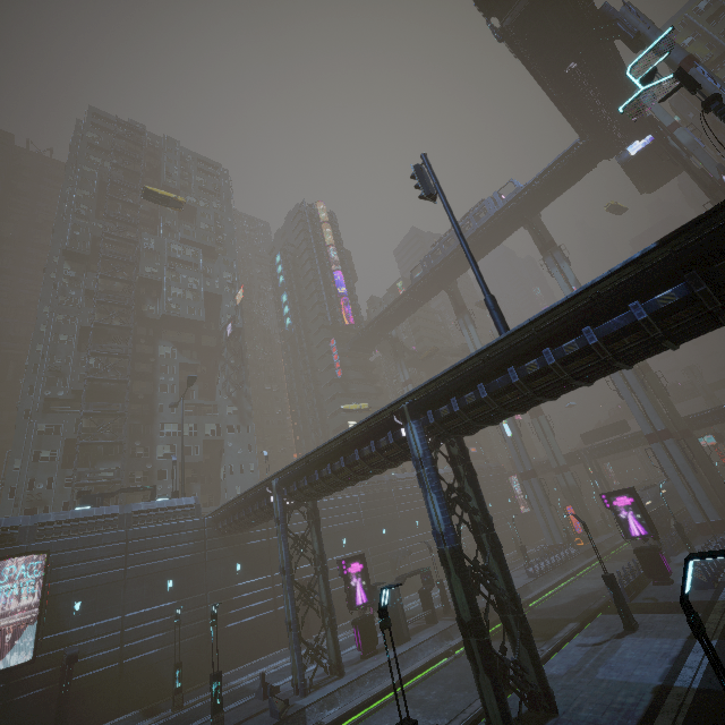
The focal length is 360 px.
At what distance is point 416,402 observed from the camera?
52.0ft

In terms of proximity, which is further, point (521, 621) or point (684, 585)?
point (521, 621)

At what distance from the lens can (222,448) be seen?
5281cm

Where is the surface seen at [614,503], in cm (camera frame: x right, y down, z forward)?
(1844, 1032, 2652)

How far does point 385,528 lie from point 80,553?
1207 inches

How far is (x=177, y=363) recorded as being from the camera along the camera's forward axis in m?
53.7

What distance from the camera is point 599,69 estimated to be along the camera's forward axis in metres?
34.5

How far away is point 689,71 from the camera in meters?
24.8

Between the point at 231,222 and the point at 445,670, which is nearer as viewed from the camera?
the point at 445,670

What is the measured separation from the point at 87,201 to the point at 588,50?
224ft

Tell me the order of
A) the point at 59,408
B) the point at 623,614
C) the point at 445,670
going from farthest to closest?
the point at 59,408
the point at 445,670
the point at 623,614

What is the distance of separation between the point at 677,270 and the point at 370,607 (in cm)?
2716

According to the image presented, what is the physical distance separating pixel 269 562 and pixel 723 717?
32581 mm

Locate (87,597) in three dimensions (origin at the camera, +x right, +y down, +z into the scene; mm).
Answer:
(-20106, 17204, 26531)

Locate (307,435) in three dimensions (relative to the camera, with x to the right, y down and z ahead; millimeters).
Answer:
(-10676, 14198, 70438)

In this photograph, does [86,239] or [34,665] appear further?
[86,239]

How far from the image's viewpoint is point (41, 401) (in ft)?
137

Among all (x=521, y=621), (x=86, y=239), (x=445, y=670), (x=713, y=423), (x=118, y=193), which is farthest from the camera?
(x=118, y=193)

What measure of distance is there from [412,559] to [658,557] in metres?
27.5

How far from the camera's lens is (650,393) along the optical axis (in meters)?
47.7

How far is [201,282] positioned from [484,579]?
59.1 m

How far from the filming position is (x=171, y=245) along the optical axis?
59.4 metres

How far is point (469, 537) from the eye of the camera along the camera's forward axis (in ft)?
174
